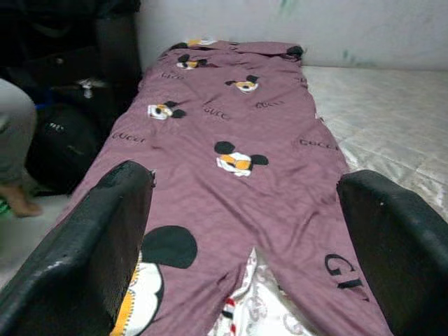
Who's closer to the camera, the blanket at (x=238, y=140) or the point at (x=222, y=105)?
The blanket at (x=238, y=140)

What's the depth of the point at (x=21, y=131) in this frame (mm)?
Approximately 869 mm

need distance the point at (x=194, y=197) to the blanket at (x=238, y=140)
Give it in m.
Approximately 0.25 m

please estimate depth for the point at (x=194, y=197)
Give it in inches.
Approximately 24 in

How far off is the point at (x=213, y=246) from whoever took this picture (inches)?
Approximately 20 in

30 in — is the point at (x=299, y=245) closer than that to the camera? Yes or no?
Yes

